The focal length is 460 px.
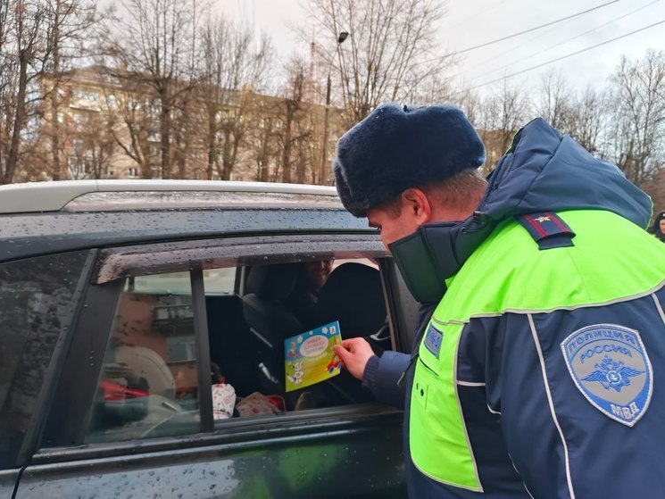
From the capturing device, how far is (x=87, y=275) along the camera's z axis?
1.12 m

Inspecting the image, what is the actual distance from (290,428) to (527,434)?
739mm

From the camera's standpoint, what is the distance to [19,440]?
3.35 feet

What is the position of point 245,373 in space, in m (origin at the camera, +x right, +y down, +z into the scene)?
(-0.40, 0.57, 2.10)

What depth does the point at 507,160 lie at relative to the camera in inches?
38.1

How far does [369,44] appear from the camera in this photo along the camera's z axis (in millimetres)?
22516

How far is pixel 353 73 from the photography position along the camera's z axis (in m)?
22.7

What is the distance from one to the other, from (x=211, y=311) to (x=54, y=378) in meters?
1.33

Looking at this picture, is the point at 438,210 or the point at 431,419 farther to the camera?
the point at 438,210

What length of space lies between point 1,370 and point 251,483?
64cm

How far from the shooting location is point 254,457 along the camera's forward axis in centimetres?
118

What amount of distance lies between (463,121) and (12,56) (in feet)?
67.6

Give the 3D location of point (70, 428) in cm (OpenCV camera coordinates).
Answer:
(-61, 42, 106)

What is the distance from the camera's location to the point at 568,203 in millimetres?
822

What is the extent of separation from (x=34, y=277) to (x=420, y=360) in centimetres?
92

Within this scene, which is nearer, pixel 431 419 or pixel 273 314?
pixel 431 419

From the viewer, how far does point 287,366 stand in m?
1.86

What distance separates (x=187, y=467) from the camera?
111 cm

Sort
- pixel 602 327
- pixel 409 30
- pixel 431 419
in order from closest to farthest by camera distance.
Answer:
pixel 602 327 < pixel 431 419 < pixel 409 30

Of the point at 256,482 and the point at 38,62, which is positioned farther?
the point at 38,62

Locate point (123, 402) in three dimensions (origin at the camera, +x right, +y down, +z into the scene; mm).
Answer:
(-549, 401, 1197)

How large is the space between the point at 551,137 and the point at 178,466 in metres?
1.14

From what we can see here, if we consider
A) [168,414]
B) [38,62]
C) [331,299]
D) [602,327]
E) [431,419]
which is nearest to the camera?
[602,327]
